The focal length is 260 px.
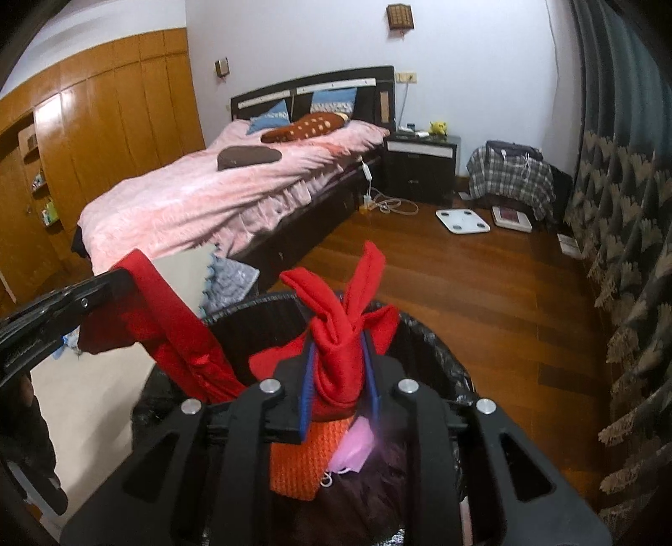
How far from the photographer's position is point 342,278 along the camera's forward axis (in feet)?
3.827

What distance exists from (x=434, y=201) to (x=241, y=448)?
6.044 ft

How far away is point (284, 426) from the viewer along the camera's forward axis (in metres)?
0.064

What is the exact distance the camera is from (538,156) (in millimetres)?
1197

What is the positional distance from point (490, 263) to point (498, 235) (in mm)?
319

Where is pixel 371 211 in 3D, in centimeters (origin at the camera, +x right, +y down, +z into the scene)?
(23.1, -42.0, 166.2)

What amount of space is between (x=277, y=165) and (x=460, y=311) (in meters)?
0.988

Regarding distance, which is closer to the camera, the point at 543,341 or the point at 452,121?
the point at 543,341

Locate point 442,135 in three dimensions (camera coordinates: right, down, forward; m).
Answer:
(0.753, -1.001, 1.542)

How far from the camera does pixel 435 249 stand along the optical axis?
1.265m

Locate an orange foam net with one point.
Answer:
(306, 457)

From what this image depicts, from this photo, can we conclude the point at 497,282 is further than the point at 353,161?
No

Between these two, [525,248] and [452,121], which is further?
[452,121]

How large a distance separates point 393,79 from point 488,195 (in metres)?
1.135

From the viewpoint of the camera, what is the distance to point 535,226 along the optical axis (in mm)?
1362

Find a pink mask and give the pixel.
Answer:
(358, 444)

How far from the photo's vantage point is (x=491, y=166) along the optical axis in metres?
1.365

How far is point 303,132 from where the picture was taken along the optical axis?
4.744 ft

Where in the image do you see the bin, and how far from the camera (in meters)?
(419,332), 0.274 meters

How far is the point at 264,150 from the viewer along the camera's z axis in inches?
43.08
